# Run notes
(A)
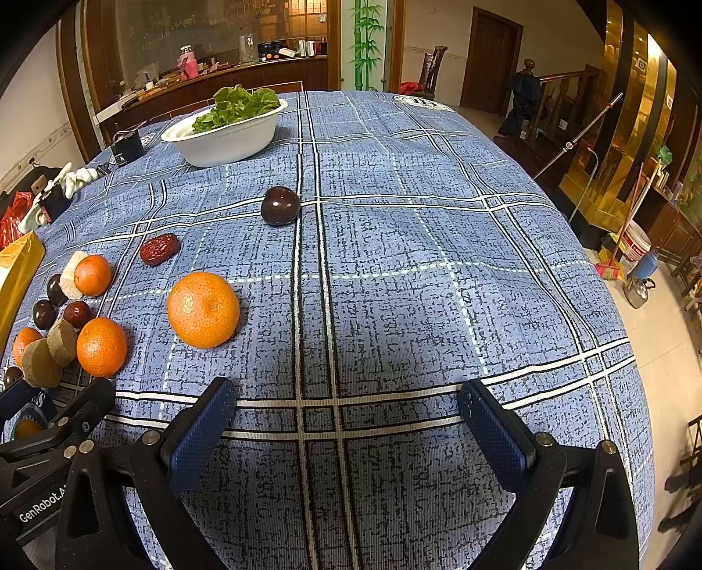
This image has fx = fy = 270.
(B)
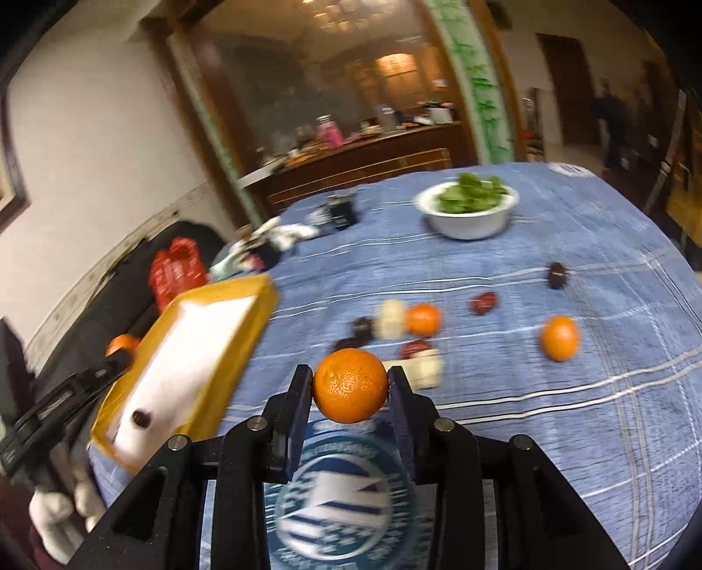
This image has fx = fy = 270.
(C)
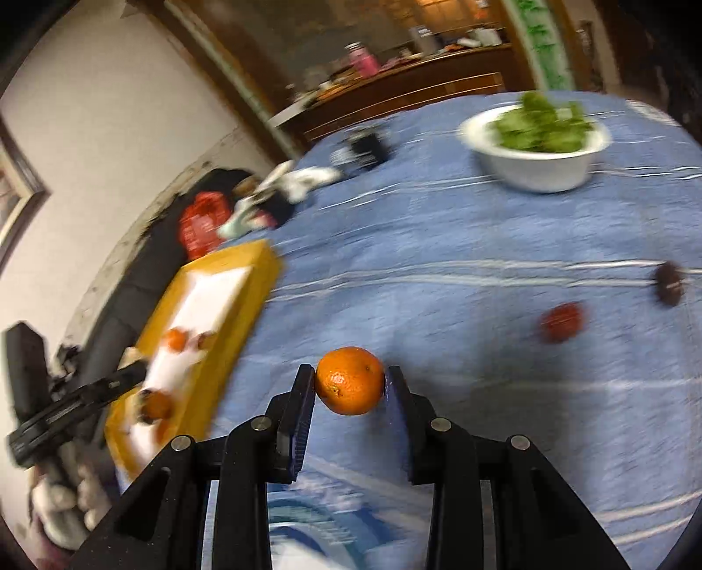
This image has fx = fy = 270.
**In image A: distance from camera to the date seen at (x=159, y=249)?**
approx. 6.0 inches

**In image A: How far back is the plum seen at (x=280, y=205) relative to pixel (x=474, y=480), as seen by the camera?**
approx. 3.2 inches

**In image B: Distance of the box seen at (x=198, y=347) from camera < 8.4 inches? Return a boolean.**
false

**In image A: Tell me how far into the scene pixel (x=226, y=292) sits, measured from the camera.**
approx. 4.5 inches

